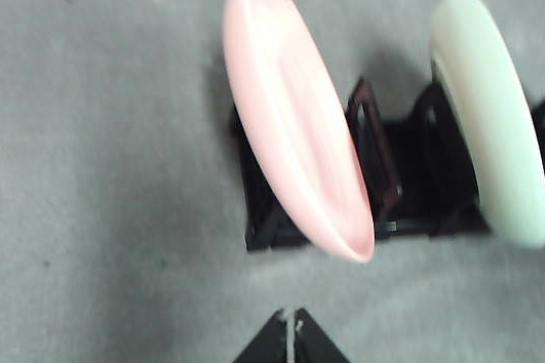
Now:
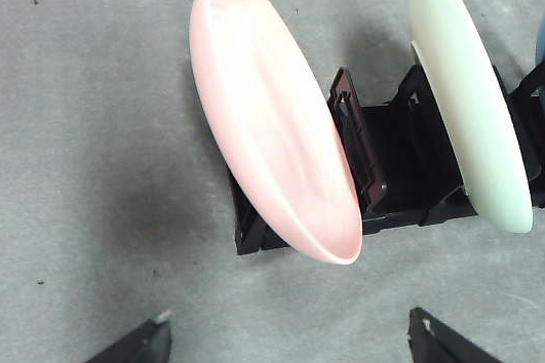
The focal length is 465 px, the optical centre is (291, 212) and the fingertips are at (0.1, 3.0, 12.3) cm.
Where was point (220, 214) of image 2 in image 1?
[231, 212]
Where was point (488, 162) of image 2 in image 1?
[507, 169]
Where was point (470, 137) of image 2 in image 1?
[492, 147]
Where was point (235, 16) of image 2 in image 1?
[263, 19]
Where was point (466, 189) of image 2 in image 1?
[481, 201]
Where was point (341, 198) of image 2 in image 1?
[353, 202]
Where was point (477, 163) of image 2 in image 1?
[497, 172]
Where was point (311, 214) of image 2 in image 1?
[329, 211]
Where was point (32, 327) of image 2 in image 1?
[34, 308]
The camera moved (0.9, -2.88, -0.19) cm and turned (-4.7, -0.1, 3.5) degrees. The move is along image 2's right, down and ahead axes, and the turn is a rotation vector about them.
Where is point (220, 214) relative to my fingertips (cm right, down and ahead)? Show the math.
Match in image 1: (231, 212)
Lens distortion: small
Corrected for the turn = (231, 212) rotated by (4.7, 0.1, -3.5) degrees = (231, 177)
Shift in y = 177 - 214 = -37 px
Pixels from centre = 177 - 212 = -35 px
Depth = (focal length * move down - pixels from centre * move ahead) / shift = (465 * (-2.88) - (-35) * (-0.19)) / (-37) = (-1339.2 - 6.65) / (-37) = -1345.85 / (-37) = 36.4 cm
Right of the camera = (x - centre x) * depth / focal length = (220 - 291) * 36.4 / 465 = -5.6 cm
Down from the camera = (y - centre y) * depth / focal length = (214 - 212) * 36.4 / 465 = 0.2 cm
Offset = (right, down, depth) - fingertips = (-5.6, 0.2, 36.4) - (0.1, 3.0, 12.3) = (-5.7, -2.8, 24.1) cm
Would the fingertips close on that exact spot? no
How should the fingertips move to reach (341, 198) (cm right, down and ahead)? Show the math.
Match in image 1: (353, 202)
Lens distortion: small
Corrected for the turn = (353, 202) rotated by (4.7, 0.1, -3.5) degrees = (352, 160)
Shift in y = 160 - 198 = -38 px
Pixels from centre = 160 - 212 = -52 px
Depth = (focal length * move down - pixels from centre * move ahead) / shift = (465 * (-2.88) - (-52) * (-0.19)) / (-38) = (-1339.2 - 9.88) / (-38) = -1349.08 / (-38) = 35.5 cm
Right of the camera = (x - centre x) * depth / focal length = (341 - 291) * 35.5 / 465 = 3.8 cm
Down from the camera = (y - centre y) * depth / focal length = (198 - 212) * 35.5 / 465 = -1.1 cm
Offset = (right, down, depth) - fingertips = (3.8, -1.1, 35.5) - (0.1, 3.0, 12.3) = (3.7, -4.1, 23.2) cm
Would the fingertips close on that exact spot? no
